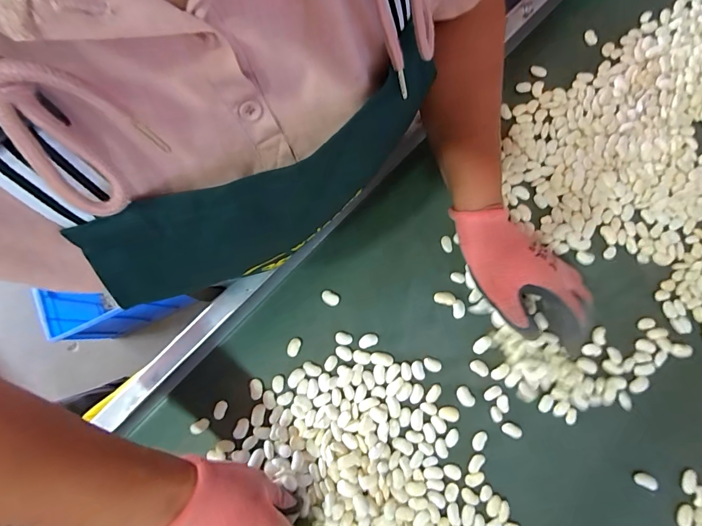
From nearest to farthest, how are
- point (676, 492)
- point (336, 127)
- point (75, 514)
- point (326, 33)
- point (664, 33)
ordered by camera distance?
1. point (326, 33)
2. point (336, 127)
3. point (75, 514)
4. point (676, 492)
5. point (664, 33)

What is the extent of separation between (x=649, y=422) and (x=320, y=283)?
396 millimetres

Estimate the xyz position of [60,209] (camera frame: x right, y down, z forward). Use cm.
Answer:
(-12.8, -2.3, 18.1)

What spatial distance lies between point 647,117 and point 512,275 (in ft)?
1.033

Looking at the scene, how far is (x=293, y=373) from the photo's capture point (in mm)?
431

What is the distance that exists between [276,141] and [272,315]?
0.857ft

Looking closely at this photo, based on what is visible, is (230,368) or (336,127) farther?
(230,368)

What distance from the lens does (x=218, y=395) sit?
0.435 metres

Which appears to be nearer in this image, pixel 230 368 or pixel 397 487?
pixel 397 487

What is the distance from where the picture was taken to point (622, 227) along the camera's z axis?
1.399 feet

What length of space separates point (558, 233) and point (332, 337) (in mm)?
292

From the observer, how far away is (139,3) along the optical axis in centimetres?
14.4

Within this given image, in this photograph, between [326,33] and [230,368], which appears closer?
[326,33]

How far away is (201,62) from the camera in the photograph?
0.564 feet

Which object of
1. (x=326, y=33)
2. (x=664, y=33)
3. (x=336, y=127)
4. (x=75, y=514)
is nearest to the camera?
(x=326, y=33)

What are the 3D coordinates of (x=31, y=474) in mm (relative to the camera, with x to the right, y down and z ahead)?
(-208, 140, 267)

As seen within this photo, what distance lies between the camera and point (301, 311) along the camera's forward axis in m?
0.442

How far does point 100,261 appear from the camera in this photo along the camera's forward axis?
0.213 metres

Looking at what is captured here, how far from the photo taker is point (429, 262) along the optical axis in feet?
1.451

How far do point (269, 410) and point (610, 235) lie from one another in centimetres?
44.6

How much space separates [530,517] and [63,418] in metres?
0.437

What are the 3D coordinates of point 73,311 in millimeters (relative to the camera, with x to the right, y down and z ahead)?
(-796, 143, 1175)

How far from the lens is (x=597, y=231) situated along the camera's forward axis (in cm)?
42.8
